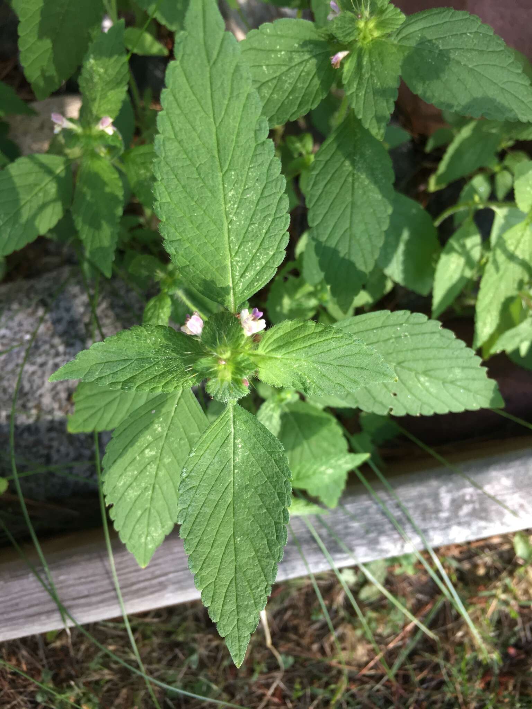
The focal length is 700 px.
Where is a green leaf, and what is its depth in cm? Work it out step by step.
Pixel: (235, 521)
Edge pixels: (235, 404), (235, 663)
Size in the image = 663 - 404 = 259 px
Real size ≈ 6.9 cm
Depth = focal length · real size / size in the image = 700 · 6.9 / 259 = 18.6 cm
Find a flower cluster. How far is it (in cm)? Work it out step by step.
Pixel: (245, 320)
Edge pixels: (181, 326), (265, 320)
Size in the image = √((265 - 181)² + (326 - 320)²) = 84 px
Real size ≈ 2.4 cm
Depth = focal length · real size / size in the image = 700 · 2.4 / 84 = 20.0 cm
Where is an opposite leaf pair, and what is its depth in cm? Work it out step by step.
Pixel: (232, 359)
Edge pixels: (50, 379), (382, 359)
Size in the image = √((382 - 50)² + (379 - 359)²) = 333 px
Real size ≈ 8.8 cm
Depth = focal length · real size / size in the image = 700 · 8.8 / 333 = 18.5 cm
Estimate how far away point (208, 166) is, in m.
0.182
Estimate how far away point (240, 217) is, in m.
0.187
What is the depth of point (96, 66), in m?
0.232
